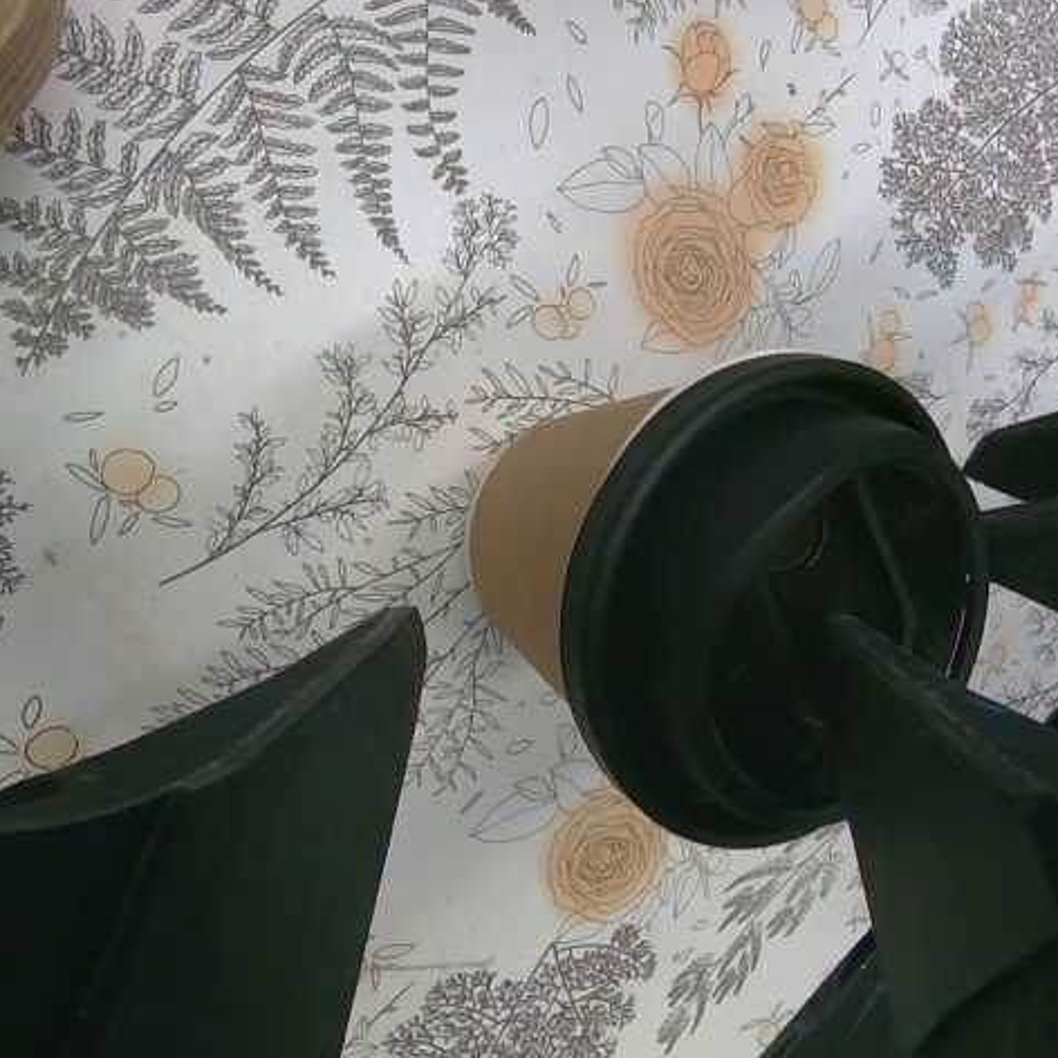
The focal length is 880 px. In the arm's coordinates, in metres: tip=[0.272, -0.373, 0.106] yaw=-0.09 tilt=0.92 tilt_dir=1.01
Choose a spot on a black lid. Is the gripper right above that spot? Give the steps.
Black lid: pixel (790, 496)
Where the gripper would land: (617, 634)
Gap right in the picture: about 0.013 m
Gap up in the picture: about 0.024 m
Picture right, in the arm's axes = (cos(yaw), sin(yaw)) = (cos(-0.09), sin(-0.09)) = (0.996, -0.090)
Picture up, in the arm's axes = (-sin(yaw), cos(yaw)) = (0.090, 0.996)
Move = gap right * picture right + gap up * picture up = 0.013 * (0.996, -0.090) + 0.024 * (0.090, 0.996) = (0.015, 0.023) m
Goal = tip + move = (0.272, -0.373) + (0.015, 0.023) = (0.287, -0.350) m
Distance to move = sqrt(0.015^2 + 0.023^2) = 0.027 m
Lined up (within 0.02 m)? 0.027 >= 0.02, so no
